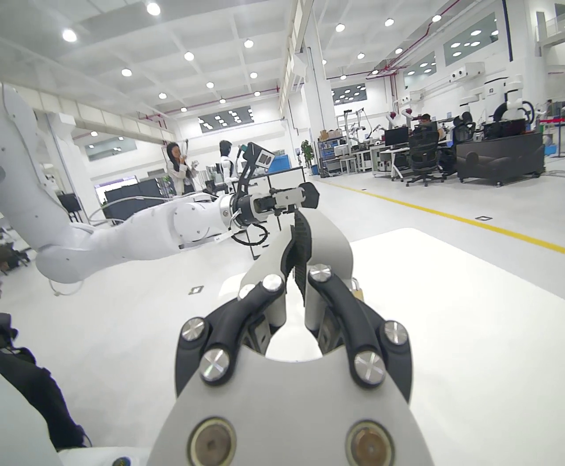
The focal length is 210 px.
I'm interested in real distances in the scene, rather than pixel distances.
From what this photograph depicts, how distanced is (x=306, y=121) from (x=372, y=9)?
296.4 centimetres

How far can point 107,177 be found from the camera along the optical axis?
5.96m

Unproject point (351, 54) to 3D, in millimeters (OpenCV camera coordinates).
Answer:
(1763, -4557, 5658)

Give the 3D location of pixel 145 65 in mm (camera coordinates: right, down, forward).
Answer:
(-3025, -3308, 4236)

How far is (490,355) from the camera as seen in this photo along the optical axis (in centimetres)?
24.2

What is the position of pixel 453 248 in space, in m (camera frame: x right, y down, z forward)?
(0.397, 0.066, 0.492)

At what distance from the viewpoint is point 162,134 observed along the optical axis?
6.50 metres

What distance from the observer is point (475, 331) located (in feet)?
0.92

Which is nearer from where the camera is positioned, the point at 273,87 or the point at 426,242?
the point at 426,242

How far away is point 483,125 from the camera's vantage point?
123.20 inches

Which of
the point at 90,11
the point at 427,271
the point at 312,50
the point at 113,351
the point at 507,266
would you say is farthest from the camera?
the point at 312,50

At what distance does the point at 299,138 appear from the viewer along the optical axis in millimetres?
6571

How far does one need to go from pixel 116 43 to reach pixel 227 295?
5.23m

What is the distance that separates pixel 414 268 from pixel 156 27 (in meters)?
5.10

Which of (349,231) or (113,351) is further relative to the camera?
(349,231)

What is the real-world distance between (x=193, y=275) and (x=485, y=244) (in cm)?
290.0

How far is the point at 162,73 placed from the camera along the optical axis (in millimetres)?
4656

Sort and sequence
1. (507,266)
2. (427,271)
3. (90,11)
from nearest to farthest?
(427,271) < (507,266) < (90,11)

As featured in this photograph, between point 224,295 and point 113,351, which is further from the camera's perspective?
point 113,351

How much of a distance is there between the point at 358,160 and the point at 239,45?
4052 mm

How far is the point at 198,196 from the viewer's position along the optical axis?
0.43 metres

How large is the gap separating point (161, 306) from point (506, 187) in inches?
177.67

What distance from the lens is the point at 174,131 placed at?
6.37m
